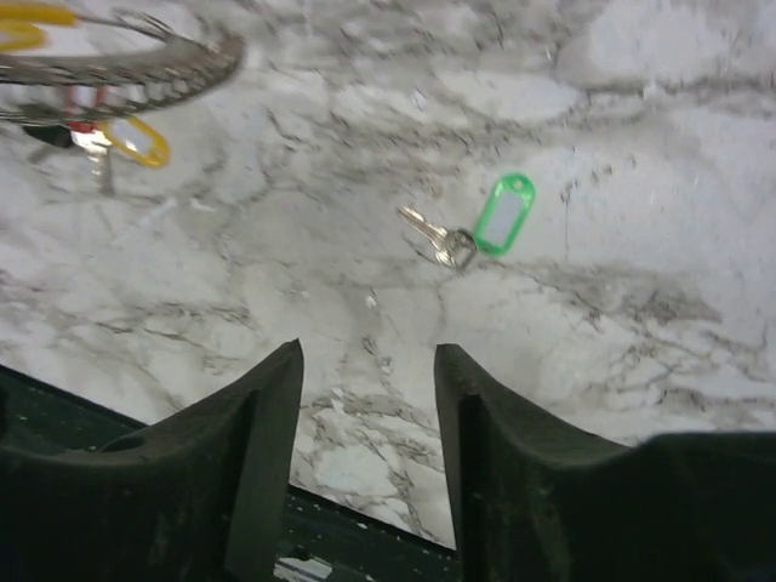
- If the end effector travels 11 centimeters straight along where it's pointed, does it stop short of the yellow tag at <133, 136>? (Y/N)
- Y
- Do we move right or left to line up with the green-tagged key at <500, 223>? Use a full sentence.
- In this image, the green-tagged key at <500, 223> sits on the gripper's right.
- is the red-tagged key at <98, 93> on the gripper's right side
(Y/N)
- N
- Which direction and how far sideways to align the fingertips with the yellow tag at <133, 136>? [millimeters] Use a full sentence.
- To line the gripper up with the yellow tag at <133, 136>, it needs to move 157 millimeters to the left.
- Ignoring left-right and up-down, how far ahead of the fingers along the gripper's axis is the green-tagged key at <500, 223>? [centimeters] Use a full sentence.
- The axial distance from the jaws to the green-tagged key at <500, 223> is 12 centimeters.
